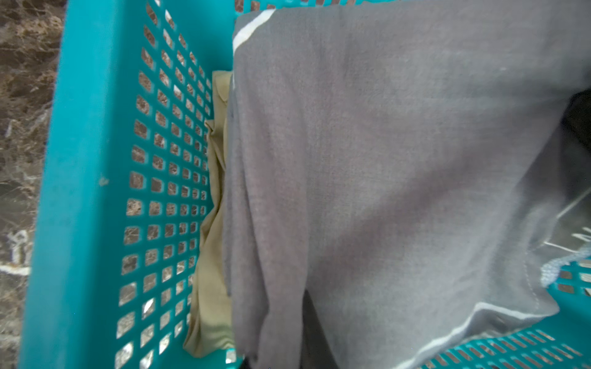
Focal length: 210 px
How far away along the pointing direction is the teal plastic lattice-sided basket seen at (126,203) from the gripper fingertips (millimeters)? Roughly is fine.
Roughly 6 millimeters.
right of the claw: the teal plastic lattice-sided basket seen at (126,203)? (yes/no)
no
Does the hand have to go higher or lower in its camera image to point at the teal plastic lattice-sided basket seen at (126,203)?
It has to go up to point at the teal plastic lattice-sided basket seen at (126,203).
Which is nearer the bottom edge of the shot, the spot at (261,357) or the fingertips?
The spot at (261,357) is closer to the bottom edge than the fingertips.
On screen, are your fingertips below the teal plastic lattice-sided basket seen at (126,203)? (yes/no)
Yes.
